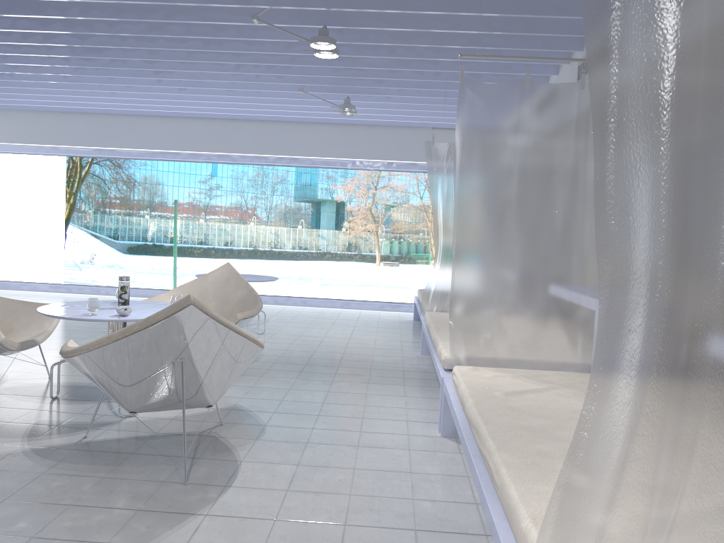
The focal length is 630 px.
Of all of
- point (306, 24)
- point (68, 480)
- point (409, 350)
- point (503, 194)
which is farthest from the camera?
point (409, 350)

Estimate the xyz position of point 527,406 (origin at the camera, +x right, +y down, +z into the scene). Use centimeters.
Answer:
(64, 52, 243)

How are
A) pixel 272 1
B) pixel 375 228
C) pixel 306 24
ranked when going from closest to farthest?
pixel 272 1, pixel 306 24, pixel 375 228

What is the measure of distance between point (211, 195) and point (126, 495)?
8193 mm

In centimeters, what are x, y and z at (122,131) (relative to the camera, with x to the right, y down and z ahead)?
(-320, -187, 837)

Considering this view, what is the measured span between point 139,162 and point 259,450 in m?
8.31

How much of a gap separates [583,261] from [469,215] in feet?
2.11

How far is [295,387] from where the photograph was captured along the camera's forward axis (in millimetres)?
4130

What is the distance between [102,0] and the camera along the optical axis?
4063mm

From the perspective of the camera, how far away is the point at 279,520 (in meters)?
2.24

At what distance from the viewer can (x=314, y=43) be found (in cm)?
408

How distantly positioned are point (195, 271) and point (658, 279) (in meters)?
9.76

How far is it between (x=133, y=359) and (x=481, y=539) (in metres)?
1.51

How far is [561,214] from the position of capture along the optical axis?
3.23 m

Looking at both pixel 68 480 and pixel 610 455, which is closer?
pixel 610 455

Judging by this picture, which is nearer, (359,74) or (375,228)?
(359,74)

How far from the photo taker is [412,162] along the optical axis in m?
8.35

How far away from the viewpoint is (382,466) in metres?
2.80

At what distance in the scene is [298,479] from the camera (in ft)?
8.60

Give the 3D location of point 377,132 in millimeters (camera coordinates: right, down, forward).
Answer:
(199, -1818, 8205)

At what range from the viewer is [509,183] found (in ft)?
10.7

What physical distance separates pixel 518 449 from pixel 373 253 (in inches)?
323

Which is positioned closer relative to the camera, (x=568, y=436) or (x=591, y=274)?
(x=568, y=436)
